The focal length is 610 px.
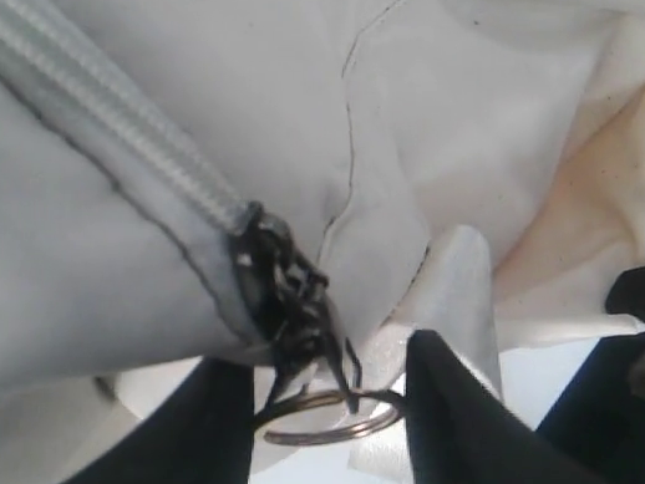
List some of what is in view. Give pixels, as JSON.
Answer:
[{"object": "dark slider", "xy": [284, 296]}]

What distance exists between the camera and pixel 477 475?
0.235ft

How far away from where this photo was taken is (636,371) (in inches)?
15.13

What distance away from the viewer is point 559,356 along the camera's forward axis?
36.5 cm

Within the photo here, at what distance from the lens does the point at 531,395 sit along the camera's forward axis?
14.06 inches

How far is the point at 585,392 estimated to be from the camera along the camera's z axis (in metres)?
0.37

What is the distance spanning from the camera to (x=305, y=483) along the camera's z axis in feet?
0.23
